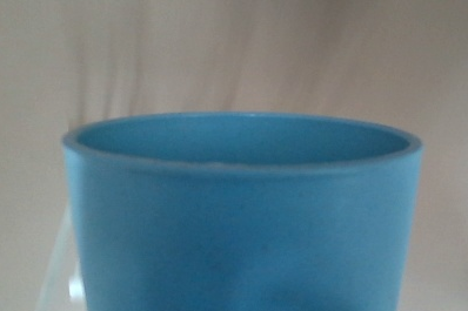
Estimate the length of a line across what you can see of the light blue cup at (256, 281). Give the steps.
Physical size ≈ 7.0 cm
Edge pixels: (84, 281), (401, 281)
Size in the image = 401 - 84 = 317 px
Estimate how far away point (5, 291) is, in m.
0.65
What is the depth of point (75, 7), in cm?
33.9
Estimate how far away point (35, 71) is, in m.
0.38
